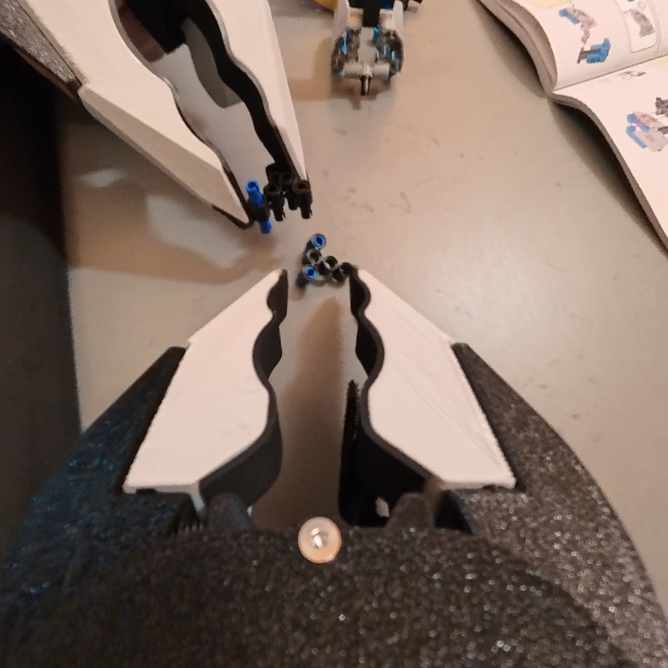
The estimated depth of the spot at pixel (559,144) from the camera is 19.5 cm.
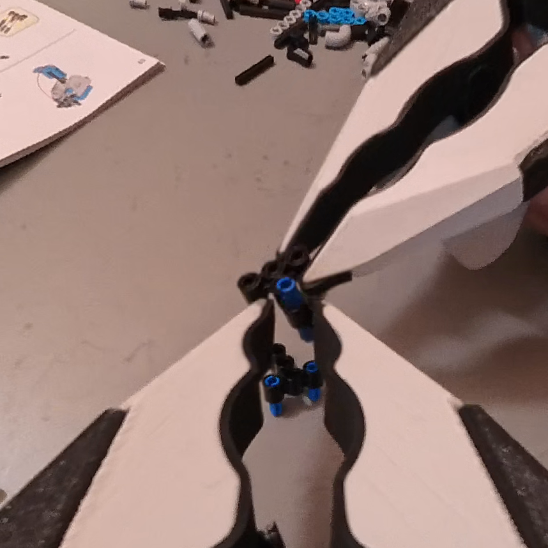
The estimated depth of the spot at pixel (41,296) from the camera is 21.3 cm.
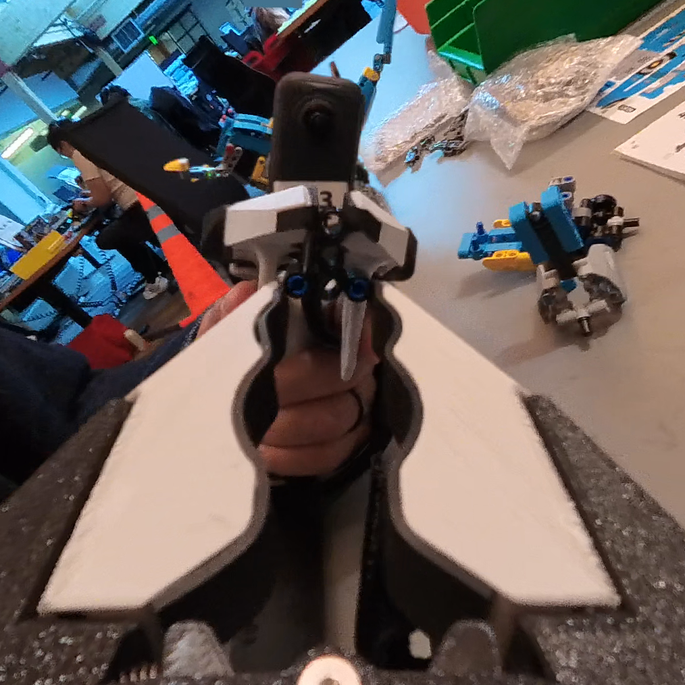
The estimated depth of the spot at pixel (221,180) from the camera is 147.5 cm.
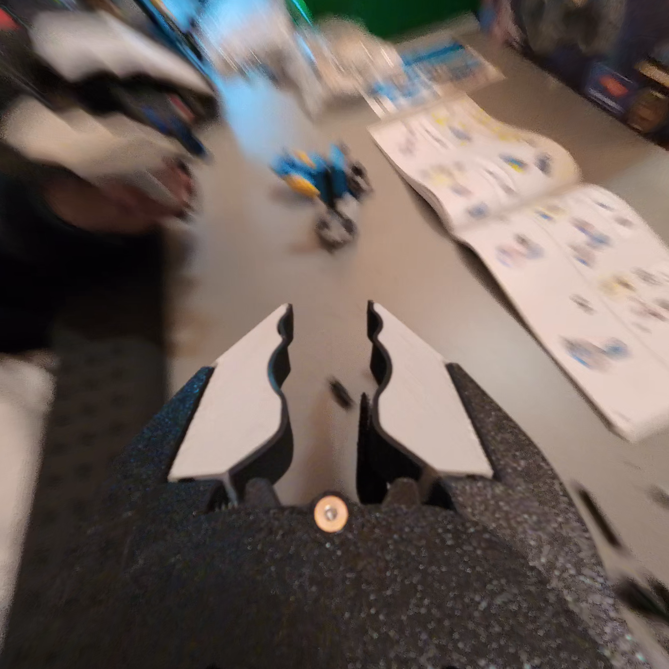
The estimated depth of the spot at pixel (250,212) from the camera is 31.0 cm.
